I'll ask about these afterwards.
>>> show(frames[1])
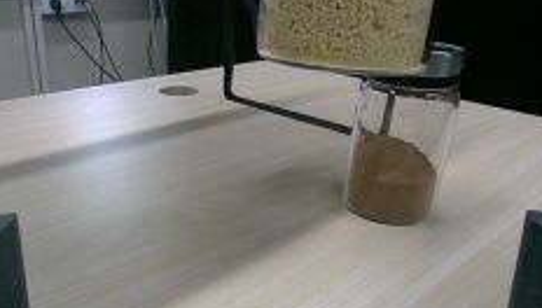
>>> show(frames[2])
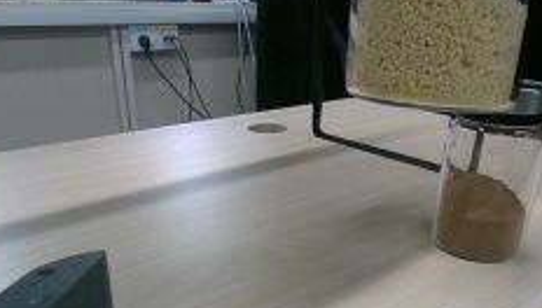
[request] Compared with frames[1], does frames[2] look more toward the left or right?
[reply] left
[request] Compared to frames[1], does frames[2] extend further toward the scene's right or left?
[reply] left
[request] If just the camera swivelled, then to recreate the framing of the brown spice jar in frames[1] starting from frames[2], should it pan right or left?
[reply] right
